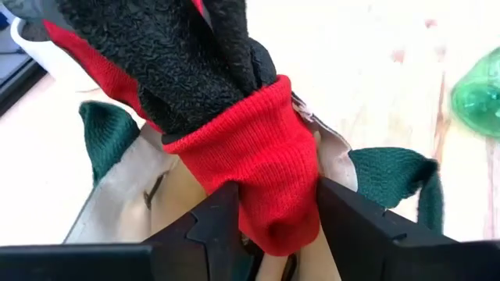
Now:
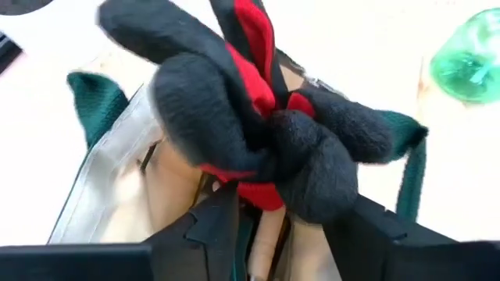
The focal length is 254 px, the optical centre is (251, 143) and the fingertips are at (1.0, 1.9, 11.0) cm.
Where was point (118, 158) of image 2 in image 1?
[125, 190]
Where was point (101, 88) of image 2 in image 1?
[112, 116]
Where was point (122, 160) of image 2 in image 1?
[129, 192]
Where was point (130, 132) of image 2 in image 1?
[139, 162]
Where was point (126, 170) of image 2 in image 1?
[133, 203]
